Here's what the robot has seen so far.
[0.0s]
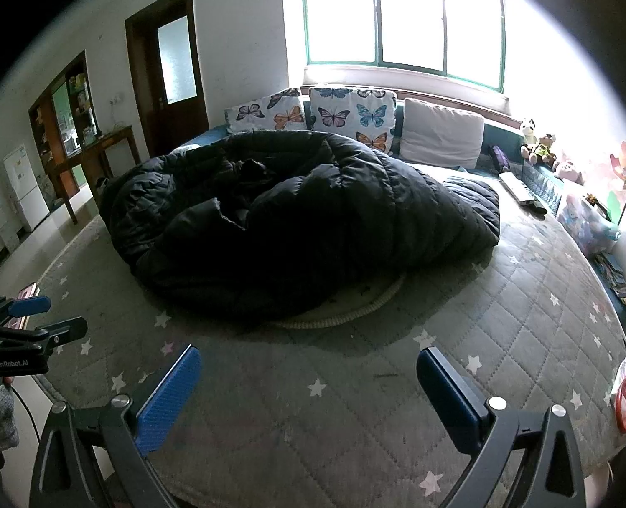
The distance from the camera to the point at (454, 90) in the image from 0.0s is one hundred fifty-four centimetres.
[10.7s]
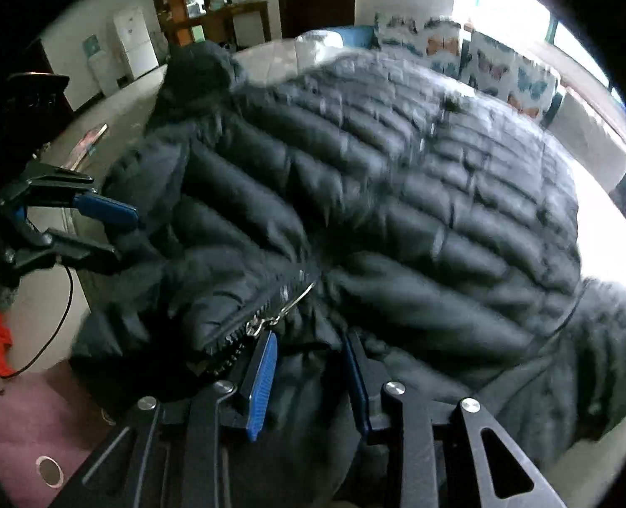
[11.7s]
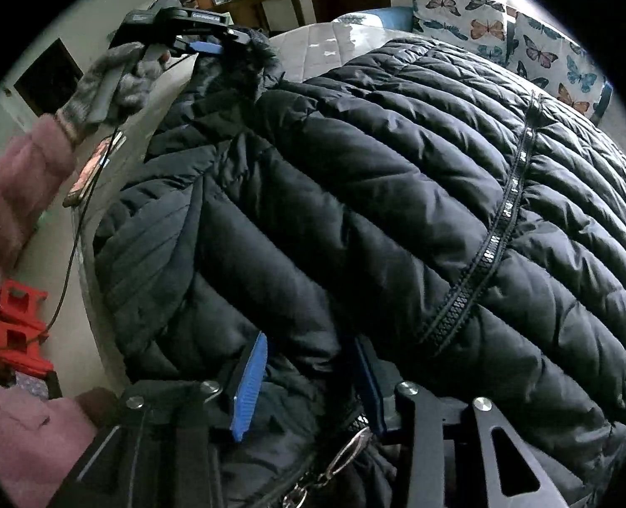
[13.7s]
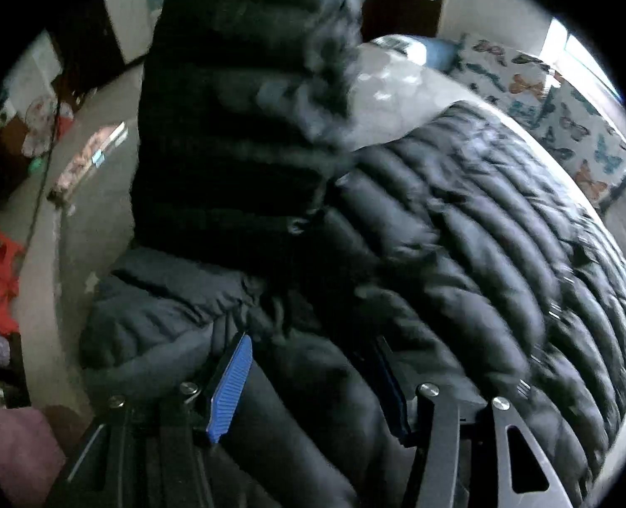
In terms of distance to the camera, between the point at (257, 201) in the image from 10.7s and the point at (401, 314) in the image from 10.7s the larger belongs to the point at (257, 201) in the image from 10.7s.
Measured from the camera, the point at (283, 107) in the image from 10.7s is twenty-one centimetres away.
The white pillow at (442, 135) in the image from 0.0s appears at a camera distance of one hundred twenty-nine centimetres.
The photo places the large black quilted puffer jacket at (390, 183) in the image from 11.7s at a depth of twelve centimetres.
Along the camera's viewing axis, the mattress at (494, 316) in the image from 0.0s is twenty-four centimetres out.
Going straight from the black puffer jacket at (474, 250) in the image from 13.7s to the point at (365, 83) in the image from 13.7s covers thirty-one centimetres.
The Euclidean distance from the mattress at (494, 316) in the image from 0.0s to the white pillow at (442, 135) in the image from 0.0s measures one hundred forty-four centimetres.
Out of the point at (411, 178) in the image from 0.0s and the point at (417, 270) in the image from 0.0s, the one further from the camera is the point at (417, 270) in the image from 0.0s.
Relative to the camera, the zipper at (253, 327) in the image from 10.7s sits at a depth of eleven centimetres.
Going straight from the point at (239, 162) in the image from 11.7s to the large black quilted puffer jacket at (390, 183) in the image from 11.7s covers nine centimetres.
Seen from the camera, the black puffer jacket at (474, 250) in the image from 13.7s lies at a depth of fourteen centimetres.
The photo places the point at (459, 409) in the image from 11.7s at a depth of six centimetres.
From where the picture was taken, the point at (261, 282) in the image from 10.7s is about thirteen centimetres away.
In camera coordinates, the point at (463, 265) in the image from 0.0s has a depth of thirty-one centimetres.
